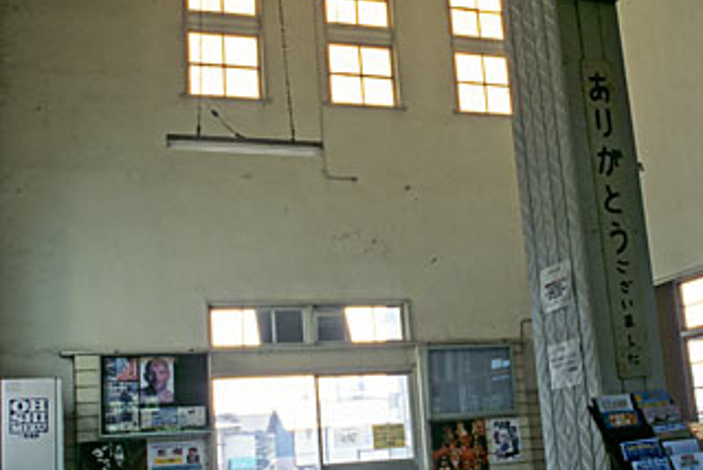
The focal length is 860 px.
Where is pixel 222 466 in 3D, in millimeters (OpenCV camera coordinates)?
(-1526, 2777, 10261)

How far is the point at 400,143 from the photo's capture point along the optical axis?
1163 cm

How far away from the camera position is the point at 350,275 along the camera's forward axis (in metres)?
11.0

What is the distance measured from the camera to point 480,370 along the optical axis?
1125cm

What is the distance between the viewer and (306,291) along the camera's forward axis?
10825 mm

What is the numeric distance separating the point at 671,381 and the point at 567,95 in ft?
17.3

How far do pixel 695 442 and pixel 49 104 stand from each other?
8.65 metres

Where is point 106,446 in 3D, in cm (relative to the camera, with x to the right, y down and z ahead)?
(-272, 238, 972)

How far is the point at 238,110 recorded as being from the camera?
11.1 metres

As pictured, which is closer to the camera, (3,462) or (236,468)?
(3,462)

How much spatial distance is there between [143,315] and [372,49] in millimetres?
4727

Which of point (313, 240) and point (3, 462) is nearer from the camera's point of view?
point (3, 462)

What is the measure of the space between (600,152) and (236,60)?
7145mm

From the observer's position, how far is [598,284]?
488cm

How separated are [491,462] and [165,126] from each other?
19.4 ft

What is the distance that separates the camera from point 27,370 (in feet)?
31.9

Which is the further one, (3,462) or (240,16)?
(240,16)

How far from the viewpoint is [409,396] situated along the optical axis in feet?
36.0

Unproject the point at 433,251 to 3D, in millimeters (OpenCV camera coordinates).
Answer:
(1113, 225, 11423)

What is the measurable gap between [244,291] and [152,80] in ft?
9.38

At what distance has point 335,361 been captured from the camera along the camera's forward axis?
1077 centimetres
